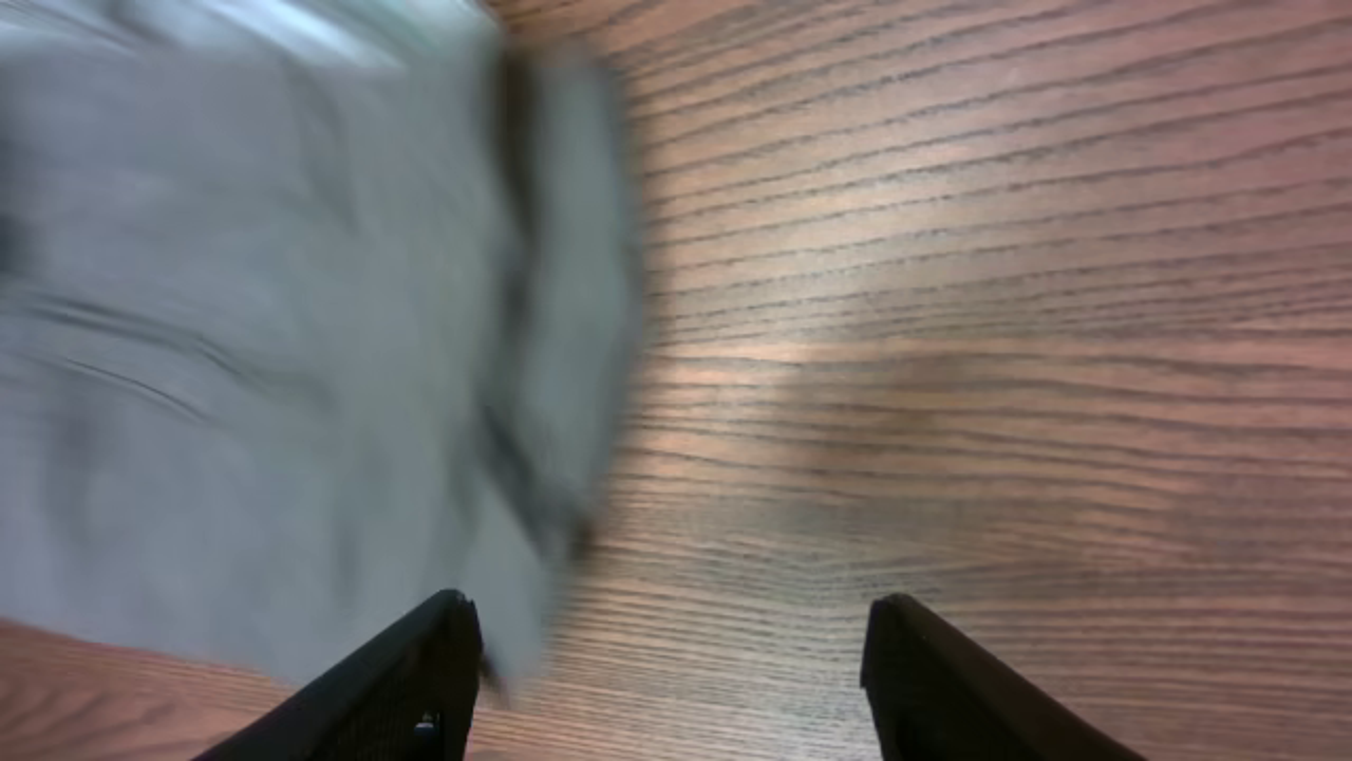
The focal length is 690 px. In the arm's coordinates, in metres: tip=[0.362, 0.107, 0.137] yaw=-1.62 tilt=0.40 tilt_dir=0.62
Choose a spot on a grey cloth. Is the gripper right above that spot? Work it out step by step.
Grey cloth: pixel (322, 252)
Going straight down, the gripper lands at: (781, 432)
Gap right in the image ≈ -0.189 m
Gap up in the image ≈ 0.063 m
Image right, in the arm's axes = (cos(yaw), sin(yaw)) = (cos(-1.62), sin(-1.62)) = (-0.049, -0.999)
Image up, in the arm's axes = (-sin(yaw), cos(yaw)) = (0.999, -0.049)
Move = gap right · image right + gap up · image up = -0.189 · (-0.049, -0.999) + 0.063 · (0.999, -0.049) = (0.072, 0.186) m
Target = tip + move = (0.362, 0.107) + (0.072, 0.186) = (0.434, 0.293) m
Length of the move = √(0.072² + 0.186²) = 0.199 m
Lined up (within 0.02 m)? 0.199 ≥ 0.02, so no
